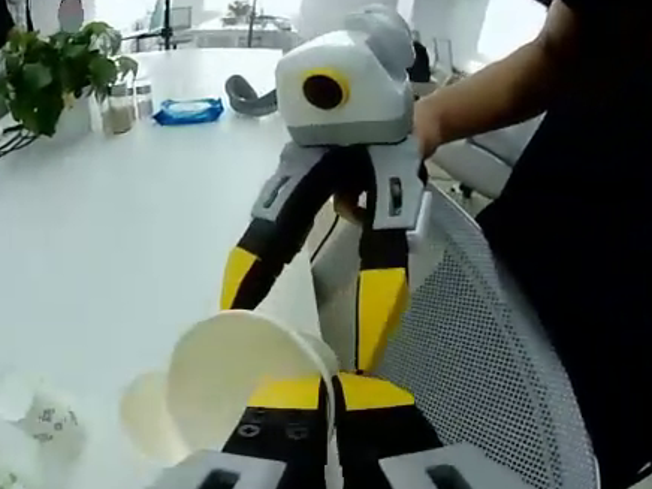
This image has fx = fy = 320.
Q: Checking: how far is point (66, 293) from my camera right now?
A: 11.8 in, roughly.
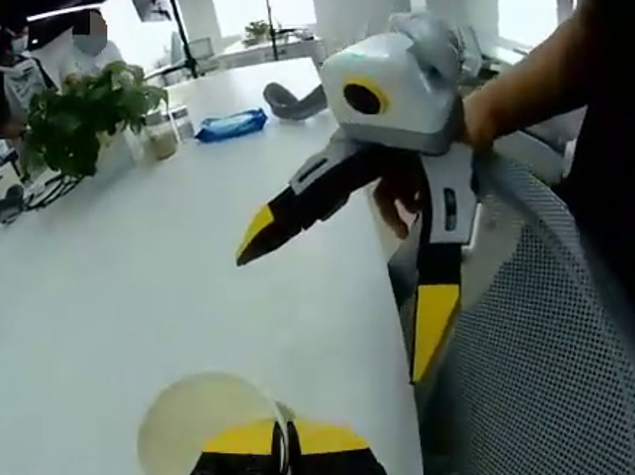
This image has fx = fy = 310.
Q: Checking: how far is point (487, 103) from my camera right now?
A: 8.4 in, roughly.
